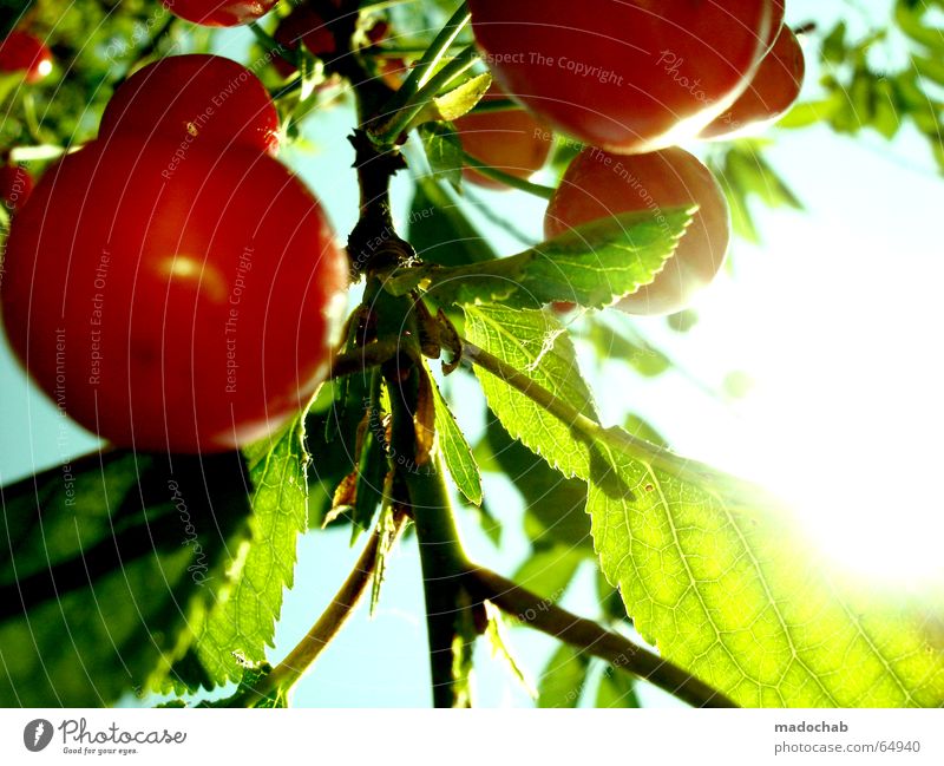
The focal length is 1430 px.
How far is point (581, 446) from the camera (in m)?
0.182
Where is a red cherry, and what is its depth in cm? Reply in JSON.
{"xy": [655, 195], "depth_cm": 18.1}
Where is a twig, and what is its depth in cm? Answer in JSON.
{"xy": [592, 640], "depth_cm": 16.1}
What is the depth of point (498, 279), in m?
0.149
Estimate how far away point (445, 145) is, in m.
0.185
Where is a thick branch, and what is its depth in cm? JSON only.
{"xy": [428, 529], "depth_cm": 16.3}
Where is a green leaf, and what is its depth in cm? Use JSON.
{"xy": [563, 264], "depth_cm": 14.6}
